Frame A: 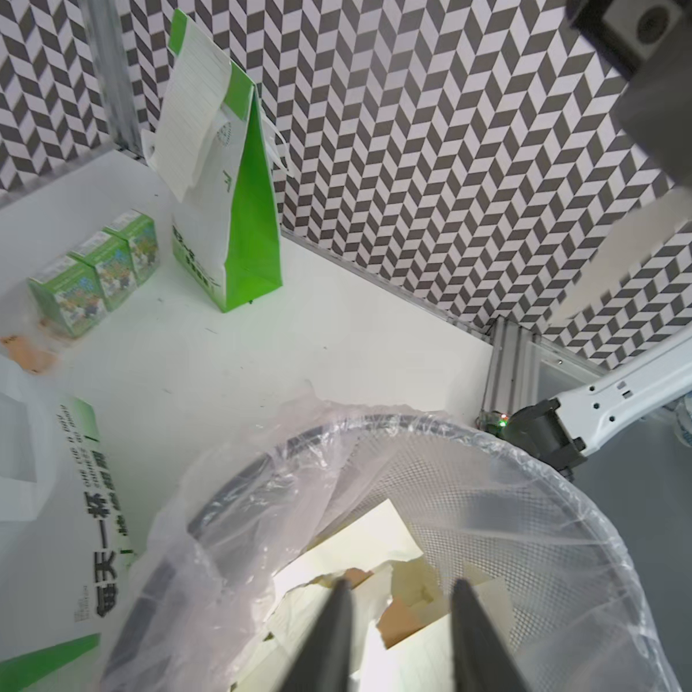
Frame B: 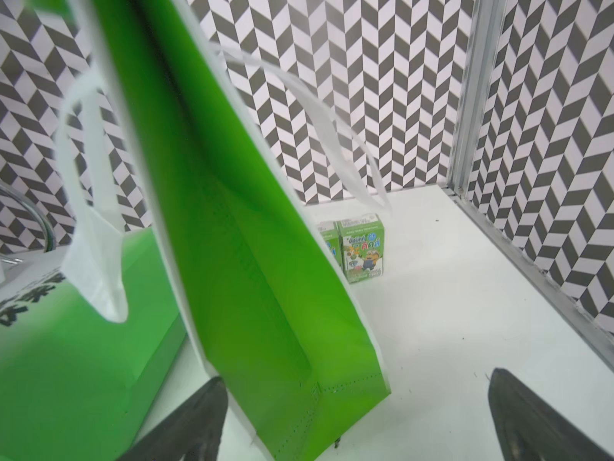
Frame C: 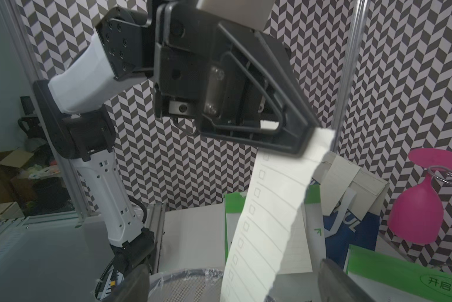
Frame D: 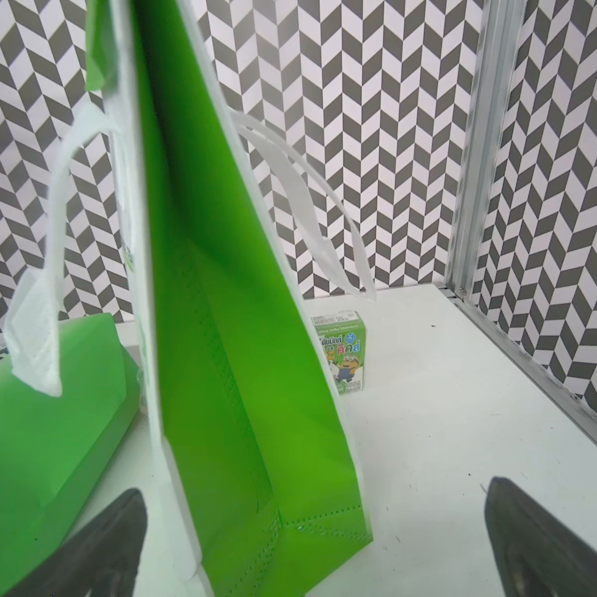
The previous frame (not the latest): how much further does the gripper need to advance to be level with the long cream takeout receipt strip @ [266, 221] 17 millimetres
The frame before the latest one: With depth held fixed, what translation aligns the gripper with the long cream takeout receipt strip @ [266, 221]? right by 21 millimetres; up by 15 millimetres
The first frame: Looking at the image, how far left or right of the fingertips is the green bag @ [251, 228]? left by 156 millimetres
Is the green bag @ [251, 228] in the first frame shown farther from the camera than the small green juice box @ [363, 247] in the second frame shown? yes
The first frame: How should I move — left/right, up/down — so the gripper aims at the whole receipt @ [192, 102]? left by 186 millimetres; up by 136 millimetres
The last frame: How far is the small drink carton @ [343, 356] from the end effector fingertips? 230 millimetres
